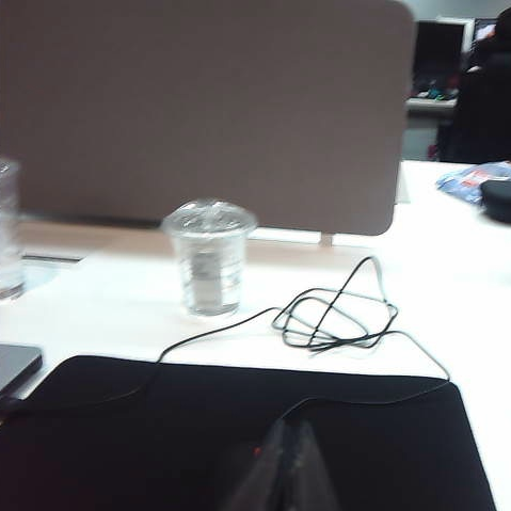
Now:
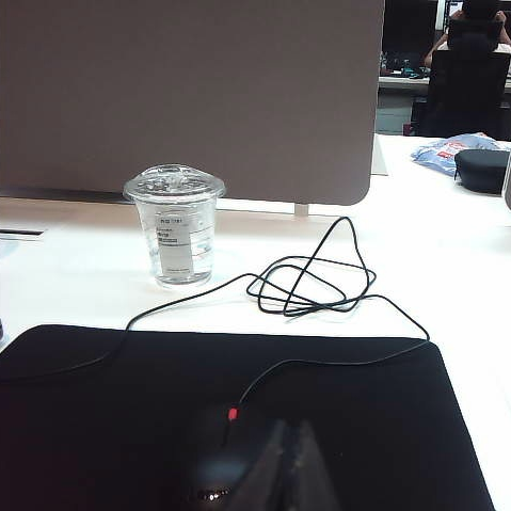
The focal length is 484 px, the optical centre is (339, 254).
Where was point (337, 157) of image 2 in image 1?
[362, 190]
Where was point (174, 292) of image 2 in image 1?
[204, 324]
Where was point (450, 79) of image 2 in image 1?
[476, 104]
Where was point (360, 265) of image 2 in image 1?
[382, 299]
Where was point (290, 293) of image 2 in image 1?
[315, 329]
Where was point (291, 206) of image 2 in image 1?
[317, 235]
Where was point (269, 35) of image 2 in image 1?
[300, 76]
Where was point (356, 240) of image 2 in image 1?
[379, 274]
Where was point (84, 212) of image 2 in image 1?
[120, 239]
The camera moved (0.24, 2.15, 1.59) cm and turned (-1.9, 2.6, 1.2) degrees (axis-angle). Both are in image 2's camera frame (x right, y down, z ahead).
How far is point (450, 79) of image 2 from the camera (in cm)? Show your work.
Same point in image 1: (476, 104)
Lens distortion: small
With the camera's turn undone = (476, 104) rotated by (1.9, -2.6, -1.2) degrees = (451, 85)
Parallax in y = 85 - 79 = 6 px, too small to triangulate
Depth by eye ~ 271.1 cm
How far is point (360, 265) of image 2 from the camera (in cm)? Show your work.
Same point in image 1: (382, 299)
Lens distortion: small
With the camera's turn undone = (382, 299) rotated by (1.9, -2.6, -1.2) degrees = (361, 282)
Parallax in y = 282 - 265 = 17 px
Pixels from centre = 282 - 254 = 28 px
Depth = (focal length * move down - pixels from centre * move ahead) / parallax = (484 * 2.15 - 28 * 1.59) / 17 = (1040.6 - 44.52) / 17 = 996.08 / 17 = 58.6 cm
